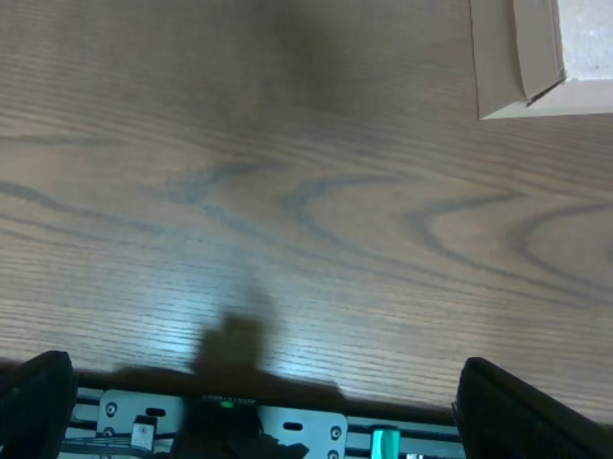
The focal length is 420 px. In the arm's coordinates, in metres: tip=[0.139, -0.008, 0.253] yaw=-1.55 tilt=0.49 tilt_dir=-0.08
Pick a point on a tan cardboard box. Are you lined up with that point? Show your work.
Tan cardboard box: at (571, 55)
Where the gripper would land: (244, 278)
Error right in the picture ≈ 0.208 m
Error up in the picture ≈ 0.156 m
Picture right, in the arm's axes = (cos(yaw), sin(yaw)) = (cos(-1.55), sin(-1.55)) = (0.021, -1.000)
Picture up, in the arm's axes = (-sin(yaw), cos(yaw)) = (1.000, 0.021)
Move = error right × picture right + error up × picture up = 0.208 × (0.021, -1.000) + 0.156 × (1.000, 0.021) = (0.160, -0.205) m
Target = tip + move = (0.139, -0.008) + (0.160, -0.205) = (0.299, -0.213) m
Distance to move = √(0.160² + (-0.205)²) = 0.260 m
Lined up (within 0.02 m)? 0.260 ≥ 0.02, so no
